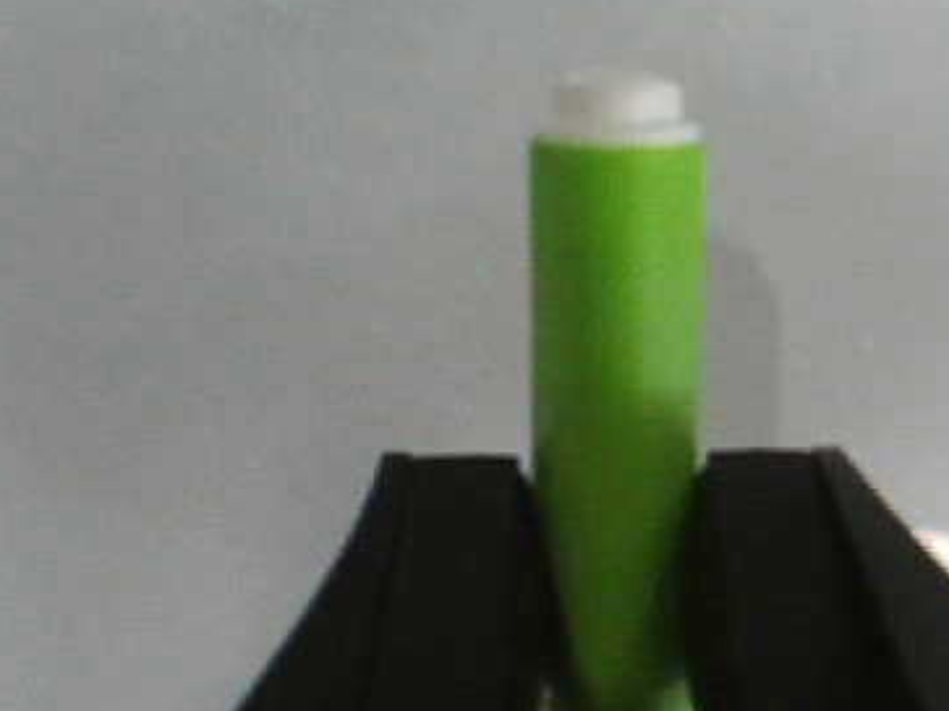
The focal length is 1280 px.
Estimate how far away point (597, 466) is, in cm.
10.5
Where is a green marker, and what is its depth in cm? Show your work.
Pixel: (615, 160)
Opposite edges: (537, 467), (696, 467)
Size in the image = 696 − 537 = 159 px
Physical size ≈ 1.3 cm
Depth = focal length × physical size ÷ size in the image = 1280 × 1.3 ÷ 159 = 10.5 cm
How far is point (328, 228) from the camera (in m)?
0.140
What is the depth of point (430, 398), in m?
0.143
